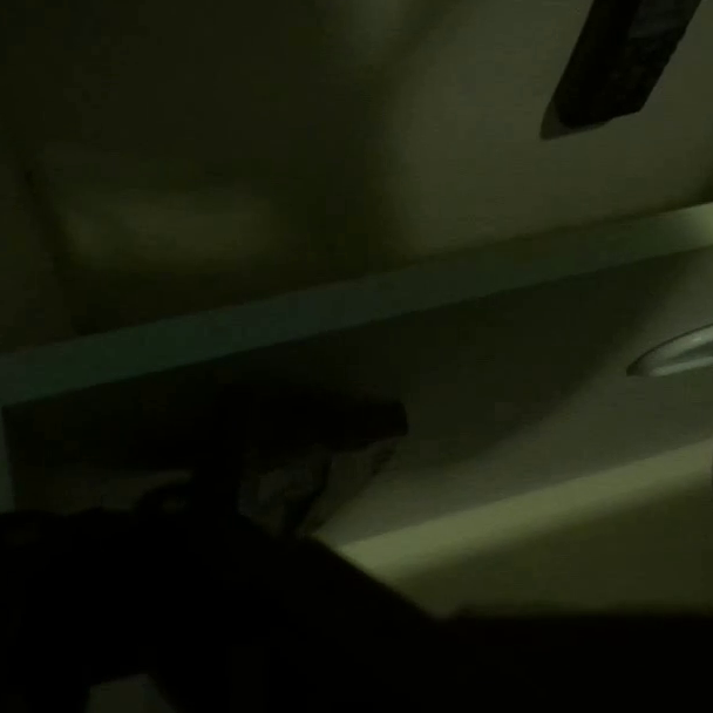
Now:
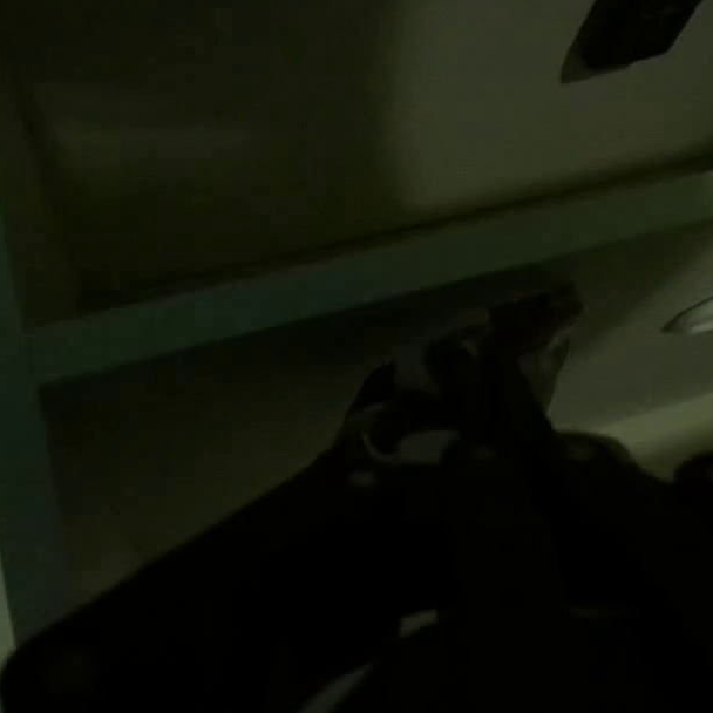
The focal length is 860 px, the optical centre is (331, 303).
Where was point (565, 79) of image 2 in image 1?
[545, 136]
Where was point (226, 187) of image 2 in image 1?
[218, 240]
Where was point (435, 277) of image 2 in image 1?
[390, 314]
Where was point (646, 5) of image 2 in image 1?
[616, 66]
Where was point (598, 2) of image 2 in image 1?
[571, 64]
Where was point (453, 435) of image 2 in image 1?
on the gripper
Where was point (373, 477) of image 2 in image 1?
on the gripper
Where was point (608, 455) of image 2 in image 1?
on the gripper
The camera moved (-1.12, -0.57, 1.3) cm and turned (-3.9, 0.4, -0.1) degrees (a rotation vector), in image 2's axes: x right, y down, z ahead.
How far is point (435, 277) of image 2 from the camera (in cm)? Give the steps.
Match in image 1: (390, 314)
Lens distortion: small
Without the rotation = (390, 314) rotated by (3.9, -0.4, 0.1) degrees = (384, 256)
Parallax in x = 384 - 435 = -51 px
Pixels from centre = 384 - 331 = 53 px
Depth = (focal length · move right - pixels from centre · move ahead) / parallax = (860 · (-1.12) - 53 · 1.3) / (-51) = (-963.2 - 68.9) / (-51) = -1032.1 / (-51) = 20.2 cm
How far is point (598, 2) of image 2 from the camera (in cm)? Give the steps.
Match in image 1: (571, 64)
Lens distortion: small
Without the rotation = (571, 64) rotated by (3.9, -0.4, 0.1) degrees = (570, 1)
Parallax in x = 570 - 598 = -28 px
Pixels from centre = 570 - 331 = 239 px
Depth = (focal length · move right - pixels from centre · move ahead) / parallax = (860 · (-1.12) - 239 · 1.3) / (-28) = (-963.2 - 310.7) / (-28) = -1273.9 / (-28) = 45.5 cm
